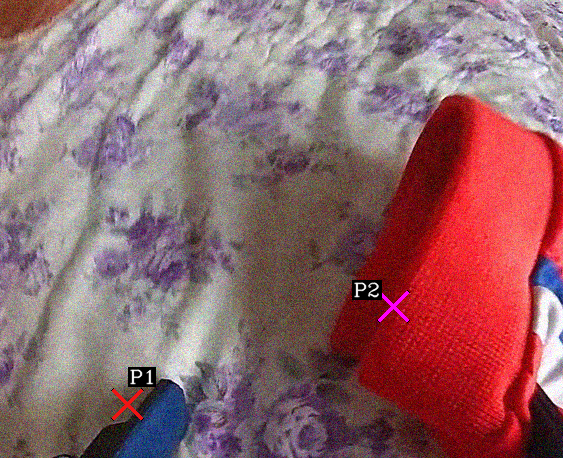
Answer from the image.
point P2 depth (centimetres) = 8
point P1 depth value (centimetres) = 11
